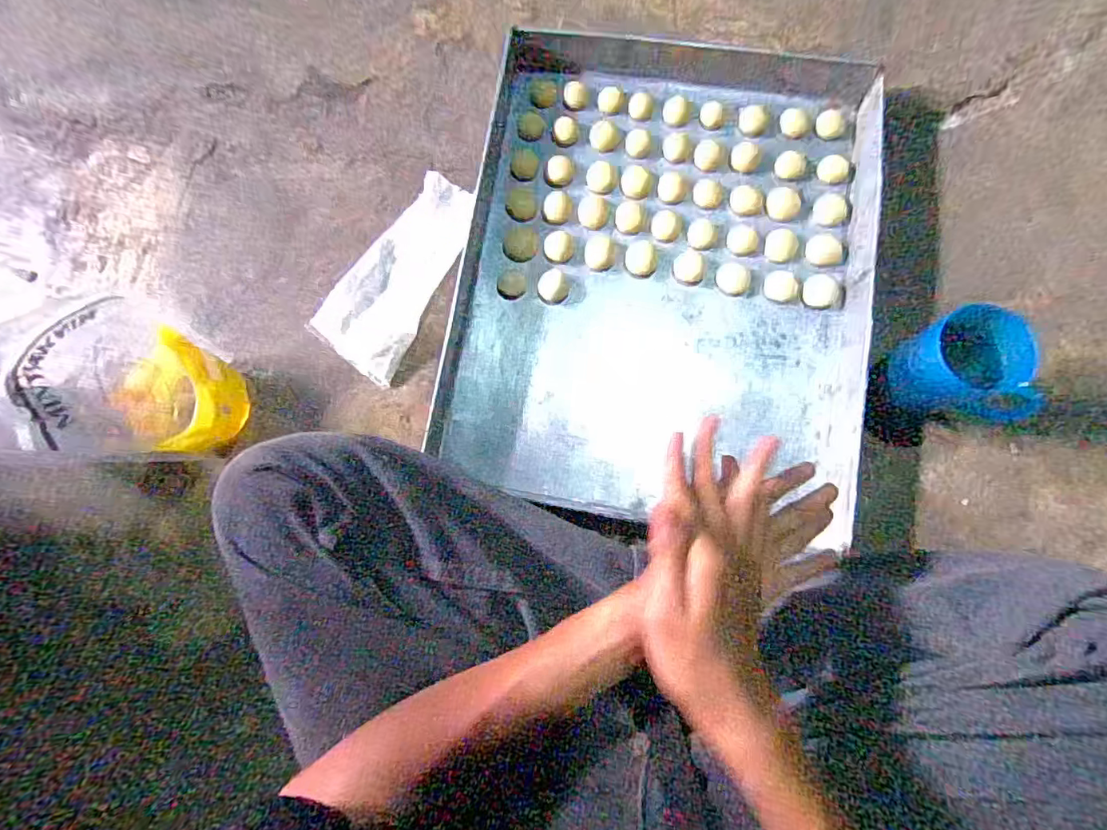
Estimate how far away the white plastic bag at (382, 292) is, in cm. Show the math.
Edge pixels: (462, 188), (344, 360)
True size ≈ 23.4 cm
Apparent size = √((462 − 344)² + (360 − 188)²) = 209 px
Focal length ≈ 520 px
Depth = focal length × true size ÷ apparent size = 520 × 23.4 ÷ 209 = 58.2 cm
